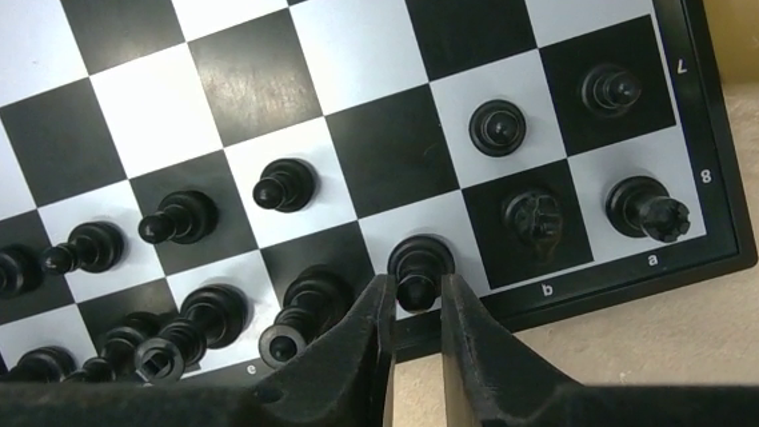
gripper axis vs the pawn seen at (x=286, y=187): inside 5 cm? Yes
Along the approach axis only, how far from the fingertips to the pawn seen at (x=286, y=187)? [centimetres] 3.0 cm
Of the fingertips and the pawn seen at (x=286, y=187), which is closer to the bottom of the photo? The fingertips
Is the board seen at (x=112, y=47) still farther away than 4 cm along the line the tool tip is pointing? Yes
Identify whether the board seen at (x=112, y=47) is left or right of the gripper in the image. Left
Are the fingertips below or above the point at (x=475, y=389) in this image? Above
